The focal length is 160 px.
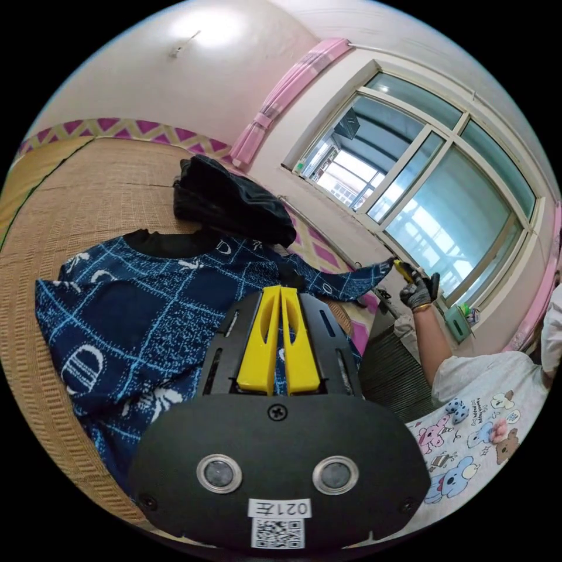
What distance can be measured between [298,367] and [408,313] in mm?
1193

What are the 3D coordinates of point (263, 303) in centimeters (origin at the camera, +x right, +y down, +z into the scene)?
(-1.3, 1.2, 10.4)

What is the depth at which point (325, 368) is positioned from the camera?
0.07 meters

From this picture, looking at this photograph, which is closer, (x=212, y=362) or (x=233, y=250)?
(x=212, y=362)

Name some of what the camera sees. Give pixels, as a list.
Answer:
- blue long sleeve shirt (134,316)
- large window (421,193)
- woven mat (88,193)

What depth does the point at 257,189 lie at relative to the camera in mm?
451

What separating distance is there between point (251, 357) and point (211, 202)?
428 millimetres

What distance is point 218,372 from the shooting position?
0.06 metres

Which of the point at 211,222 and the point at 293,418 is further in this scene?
the point at 211,222

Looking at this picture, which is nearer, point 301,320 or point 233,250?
point 301,320

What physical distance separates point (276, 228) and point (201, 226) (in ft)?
0.76

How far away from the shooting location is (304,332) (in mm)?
85

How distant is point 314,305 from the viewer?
0.335 feet

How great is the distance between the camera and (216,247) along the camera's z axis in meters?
0.35

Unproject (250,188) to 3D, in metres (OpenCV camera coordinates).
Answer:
(-0.097, -0.287, 0.432)

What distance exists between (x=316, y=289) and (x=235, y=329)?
0.42 meters

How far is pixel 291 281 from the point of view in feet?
1.39

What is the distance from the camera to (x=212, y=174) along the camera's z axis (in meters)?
0.33
